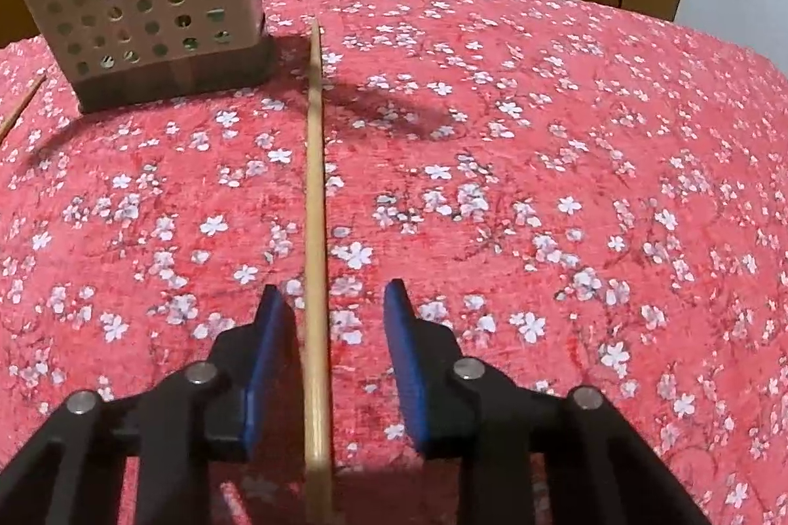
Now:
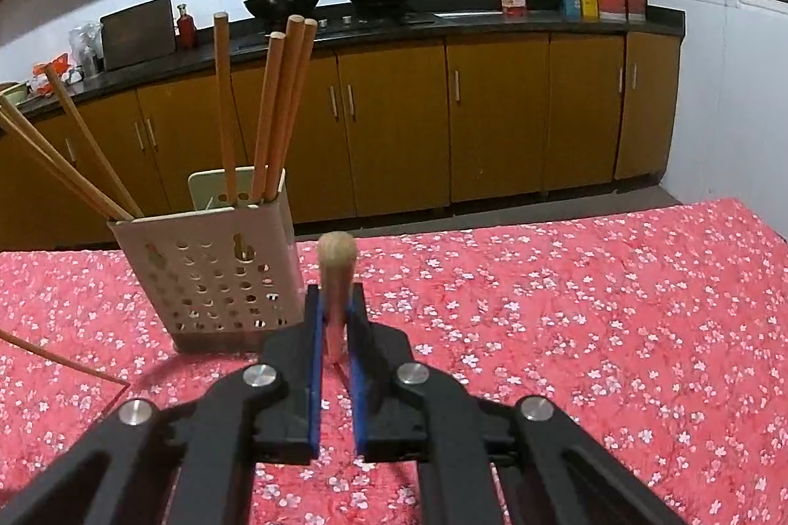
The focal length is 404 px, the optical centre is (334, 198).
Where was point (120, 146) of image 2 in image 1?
out of view
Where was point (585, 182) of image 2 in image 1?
hidden
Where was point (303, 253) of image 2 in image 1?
out of view
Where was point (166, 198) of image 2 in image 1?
hidden
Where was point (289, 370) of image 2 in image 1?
on the gripper
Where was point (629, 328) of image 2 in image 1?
[699, 124]
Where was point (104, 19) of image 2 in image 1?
out of view
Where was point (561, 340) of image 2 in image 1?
[625, 110]
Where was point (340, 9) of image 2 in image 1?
out of view
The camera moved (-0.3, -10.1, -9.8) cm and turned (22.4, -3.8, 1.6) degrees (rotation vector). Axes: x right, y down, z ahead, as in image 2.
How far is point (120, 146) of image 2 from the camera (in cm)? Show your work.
Same point in image 1: out of view, so can't triangulate
Depth by eye ≈ 144.0 cm
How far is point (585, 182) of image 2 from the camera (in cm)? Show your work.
Same point in image 1: hidden, so can't triangulate
Depth by eye ≈ 151.4 cm
